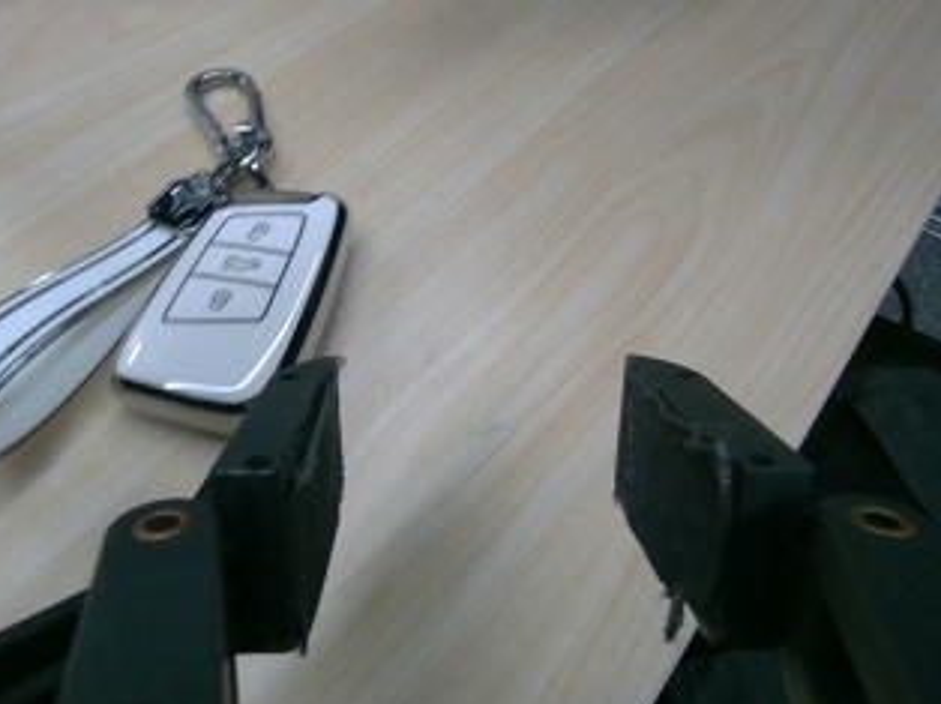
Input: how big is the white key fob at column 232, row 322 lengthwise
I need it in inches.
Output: 2.6 in
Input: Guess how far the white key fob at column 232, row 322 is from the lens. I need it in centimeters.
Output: 14.6 cm
